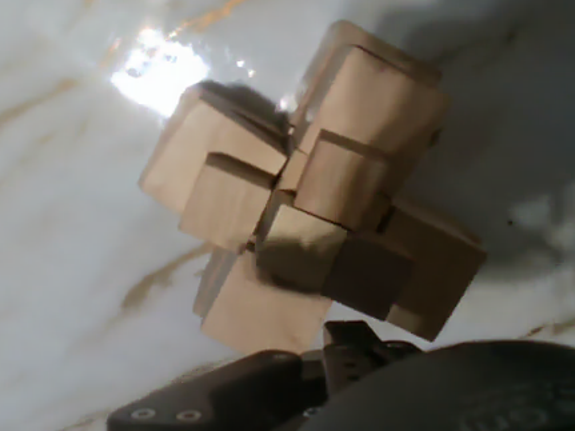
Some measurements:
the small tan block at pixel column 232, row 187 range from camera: 248 millimetres.
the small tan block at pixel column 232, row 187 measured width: 31 millimetres.
